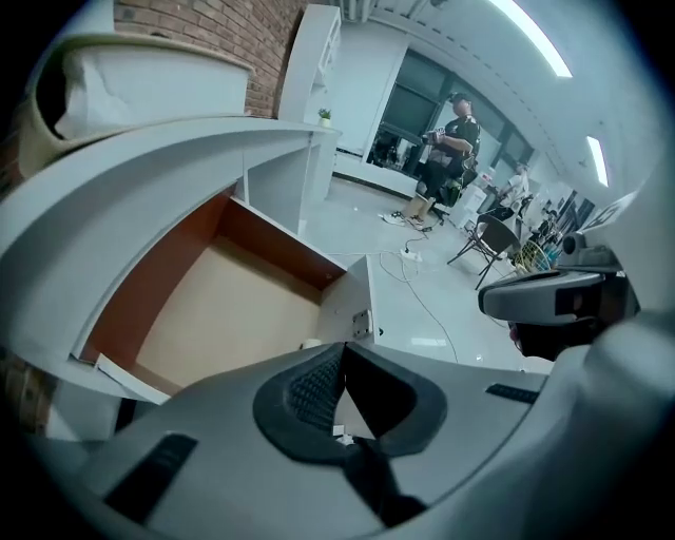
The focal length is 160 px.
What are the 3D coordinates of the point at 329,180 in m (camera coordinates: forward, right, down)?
(1.447, -0.081, -0.857)

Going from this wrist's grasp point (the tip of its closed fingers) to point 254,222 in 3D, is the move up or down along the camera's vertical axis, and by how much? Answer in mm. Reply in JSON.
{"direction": "up", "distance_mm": 139}

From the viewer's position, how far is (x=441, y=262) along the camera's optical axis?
1519mm

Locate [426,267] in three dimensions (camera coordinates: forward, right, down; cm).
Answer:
(136.1, 82.1, -0.5)

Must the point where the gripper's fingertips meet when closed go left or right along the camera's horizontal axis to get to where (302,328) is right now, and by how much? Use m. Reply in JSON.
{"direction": "left", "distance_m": 0.082}

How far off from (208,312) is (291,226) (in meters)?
0.717

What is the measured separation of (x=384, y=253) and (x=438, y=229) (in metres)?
1.529

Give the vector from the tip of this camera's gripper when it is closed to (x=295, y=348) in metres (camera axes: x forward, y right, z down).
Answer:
(0.170, -0.088, 0.101)

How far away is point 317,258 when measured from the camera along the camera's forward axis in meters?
0.330

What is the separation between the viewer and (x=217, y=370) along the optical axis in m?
0.179

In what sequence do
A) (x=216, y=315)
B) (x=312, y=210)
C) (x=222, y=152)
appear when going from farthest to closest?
1. (x=312, y=210)
2. (x=216, y=315)
3. (x=222, y=152)

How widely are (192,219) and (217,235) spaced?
134 millimetres

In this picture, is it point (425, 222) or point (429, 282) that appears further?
point (425, 222)

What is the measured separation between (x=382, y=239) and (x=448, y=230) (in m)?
1.739

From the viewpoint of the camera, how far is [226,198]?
225mm

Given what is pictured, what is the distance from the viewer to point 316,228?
1288 millimetres

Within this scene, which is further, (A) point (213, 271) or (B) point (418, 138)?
(B) point (418, 138)

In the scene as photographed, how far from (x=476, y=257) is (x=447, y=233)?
0.581 metres

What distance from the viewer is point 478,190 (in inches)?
85.87

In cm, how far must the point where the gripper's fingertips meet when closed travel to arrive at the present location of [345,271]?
24.4

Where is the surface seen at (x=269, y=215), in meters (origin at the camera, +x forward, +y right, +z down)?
(0.804, -0.372, -0.285)

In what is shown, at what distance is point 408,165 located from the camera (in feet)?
8.353

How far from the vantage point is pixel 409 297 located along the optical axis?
1.046 metres

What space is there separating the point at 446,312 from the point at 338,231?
1.091 m

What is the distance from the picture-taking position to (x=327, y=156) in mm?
1276

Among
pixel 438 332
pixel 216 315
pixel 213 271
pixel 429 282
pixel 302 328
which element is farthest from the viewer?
pixel 429 282
